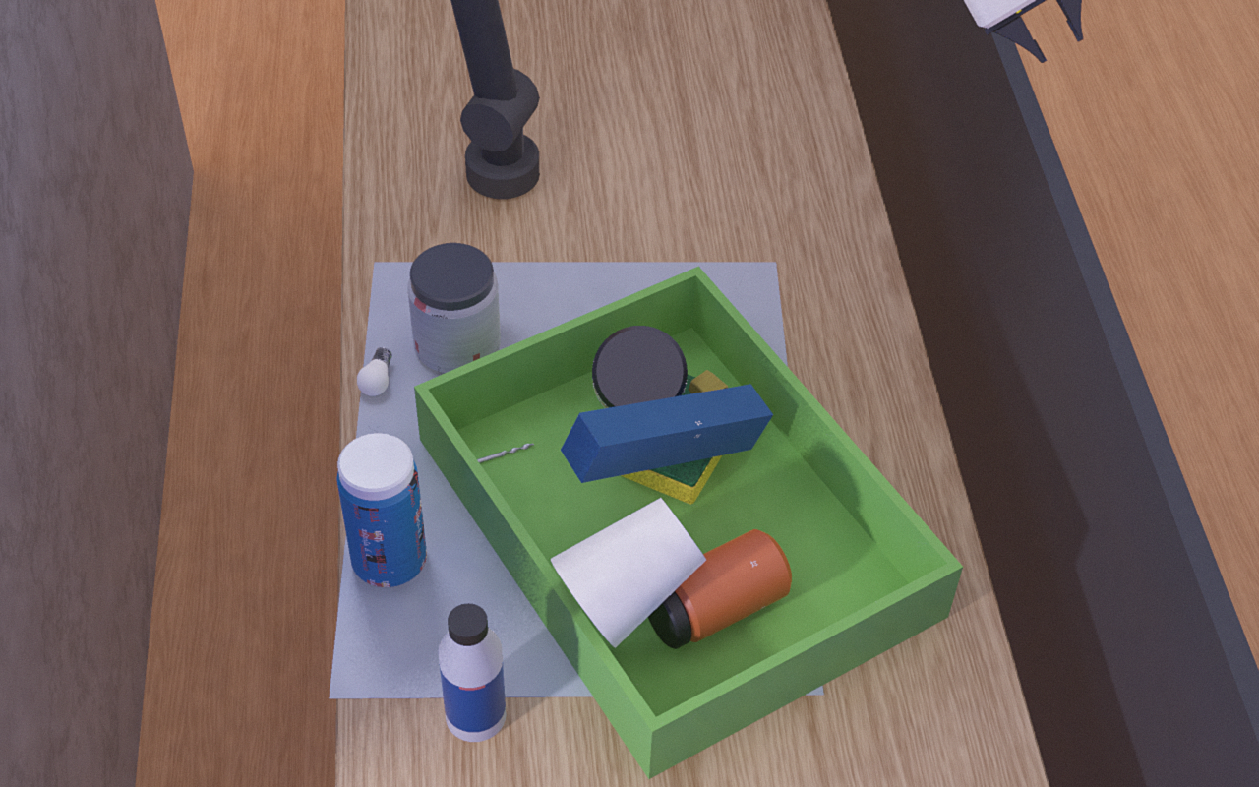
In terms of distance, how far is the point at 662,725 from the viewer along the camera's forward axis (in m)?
1.311

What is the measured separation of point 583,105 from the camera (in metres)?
1.896

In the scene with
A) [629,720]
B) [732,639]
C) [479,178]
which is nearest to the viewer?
[629,720]

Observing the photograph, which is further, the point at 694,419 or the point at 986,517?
the point at 986,517

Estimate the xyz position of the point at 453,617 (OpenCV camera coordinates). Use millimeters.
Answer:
(-132, 168, 1294)

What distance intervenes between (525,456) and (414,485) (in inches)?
7.40

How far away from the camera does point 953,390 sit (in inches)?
76.59

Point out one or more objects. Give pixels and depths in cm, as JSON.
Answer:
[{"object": "cup", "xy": [629, 569], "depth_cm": 134.7}, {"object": "can", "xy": [638, 367], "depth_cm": 153.3}]

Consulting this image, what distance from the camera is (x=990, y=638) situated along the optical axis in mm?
1458

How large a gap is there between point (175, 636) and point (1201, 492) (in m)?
1.550

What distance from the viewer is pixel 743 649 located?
1.441 metres

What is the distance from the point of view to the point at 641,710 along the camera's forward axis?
1319mm

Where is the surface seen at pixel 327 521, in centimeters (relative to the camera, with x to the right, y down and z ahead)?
(-45.3, 19.2, 258.2)

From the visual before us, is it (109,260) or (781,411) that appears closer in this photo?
(781,411)

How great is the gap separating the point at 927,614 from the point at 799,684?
0.427 ft

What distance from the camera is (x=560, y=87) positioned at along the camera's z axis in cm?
191.6

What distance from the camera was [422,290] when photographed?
1565 millimetres
